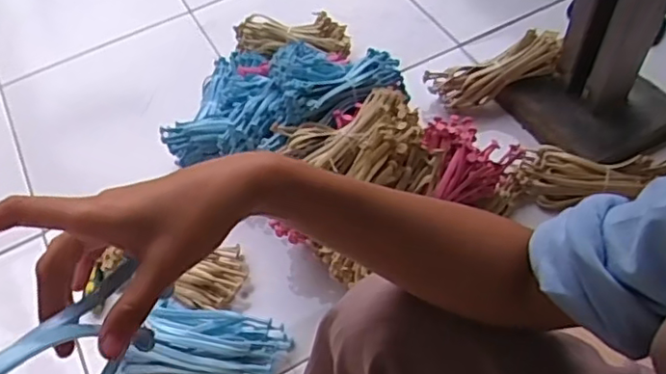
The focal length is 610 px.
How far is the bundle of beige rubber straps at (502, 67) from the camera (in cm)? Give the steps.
Opposite edges: (431, 93), (563, 39)
True span ≈ 23.3 cm
Span in the image = √((563 − 431)² + (93 − 39)²) = 143 px
Depth = focal length × true span / span in the image = 610 × 23.3 / 143 = 99.4 cm
